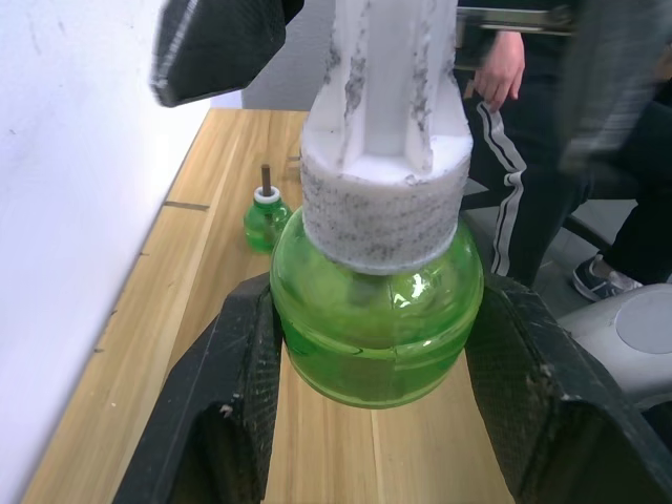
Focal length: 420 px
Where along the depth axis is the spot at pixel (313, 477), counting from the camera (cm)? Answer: About 23.8 centimetres.
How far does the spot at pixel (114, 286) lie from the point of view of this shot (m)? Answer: The depth is 0.319 metres.
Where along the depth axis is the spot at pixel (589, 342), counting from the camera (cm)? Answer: Close to 31.2 centimetres.
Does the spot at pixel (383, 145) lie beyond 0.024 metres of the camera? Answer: Yes.
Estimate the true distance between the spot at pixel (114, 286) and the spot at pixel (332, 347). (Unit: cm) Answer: 29.9 centimetres
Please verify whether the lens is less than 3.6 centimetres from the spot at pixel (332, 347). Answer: No.
